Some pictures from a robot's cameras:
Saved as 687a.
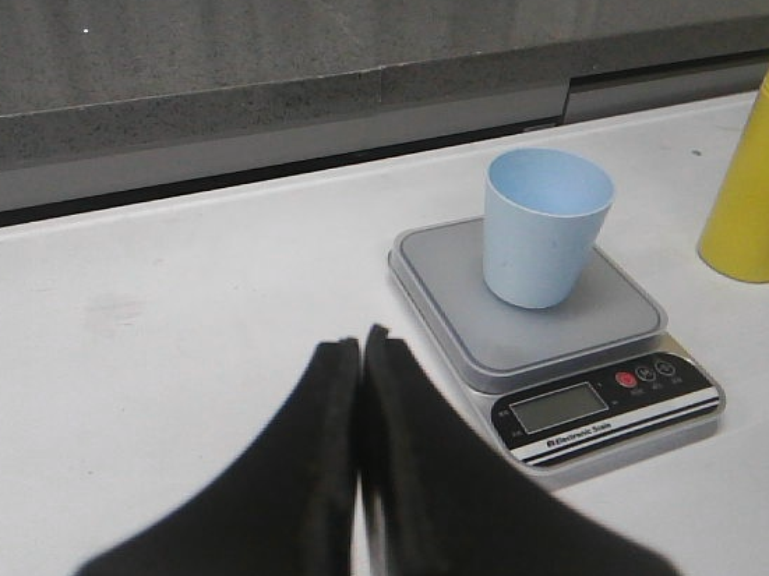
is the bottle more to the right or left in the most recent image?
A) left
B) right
B
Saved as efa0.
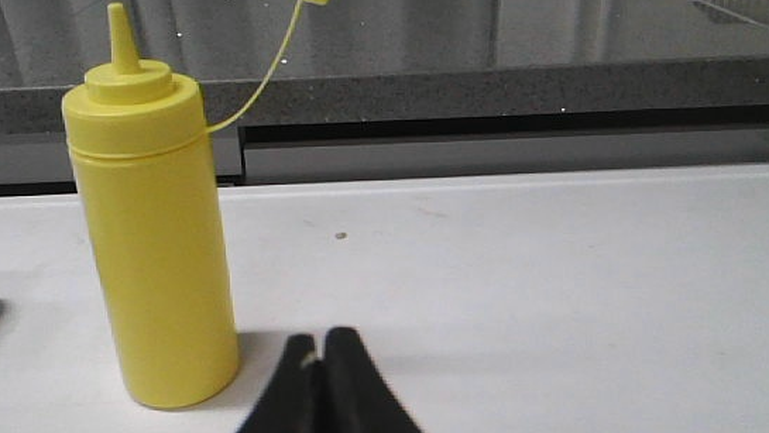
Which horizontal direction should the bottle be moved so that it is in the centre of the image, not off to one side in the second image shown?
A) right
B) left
A
